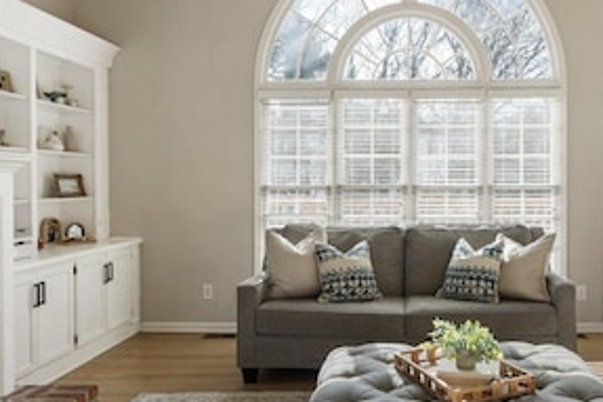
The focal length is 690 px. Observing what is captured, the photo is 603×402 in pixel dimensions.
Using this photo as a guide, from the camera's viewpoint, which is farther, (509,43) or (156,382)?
(509,43)

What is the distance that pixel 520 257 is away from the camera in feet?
14.0

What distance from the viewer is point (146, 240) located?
235 inches

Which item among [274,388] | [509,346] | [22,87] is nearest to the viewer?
[509,346]

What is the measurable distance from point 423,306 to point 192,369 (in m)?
1.60

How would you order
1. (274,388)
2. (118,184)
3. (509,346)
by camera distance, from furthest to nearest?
(118,184), (274,388), (509,346)

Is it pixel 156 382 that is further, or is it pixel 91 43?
pixel 91 43

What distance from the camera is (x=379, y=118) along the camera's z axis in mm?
5731

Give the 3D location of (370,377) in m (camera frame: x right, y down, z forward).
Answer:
(0.29, 0.72, 2.75)

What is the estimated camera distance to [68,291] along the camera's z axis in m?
4.79

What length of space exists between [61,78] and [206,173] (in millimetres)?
1299

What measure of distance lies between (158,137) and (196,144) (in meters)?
0.31

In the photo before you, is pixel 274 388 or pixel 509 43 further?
pixel 509 43

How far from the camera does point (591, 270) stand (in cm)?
538

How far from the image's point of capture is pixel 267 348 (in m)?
4.21

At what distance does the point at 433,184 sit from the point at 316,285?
1.67m

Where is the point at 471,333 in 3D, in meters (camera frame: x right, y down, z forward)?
(0.67, 0.52, 2.63)

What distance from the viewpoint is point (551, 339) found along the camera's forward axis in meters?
4.01

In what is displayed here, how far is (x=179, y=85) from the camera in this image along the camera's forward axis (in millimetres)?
5949

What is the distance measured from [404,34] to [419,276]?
2.16 metres

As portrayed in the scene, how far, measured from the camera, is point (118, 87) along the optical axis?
601 cm

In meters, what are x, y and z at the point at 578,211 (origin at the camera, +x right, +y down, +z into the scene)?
(2.26, 0.08, 5.41)

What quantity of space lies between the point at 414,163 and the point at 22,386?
327 centimetres
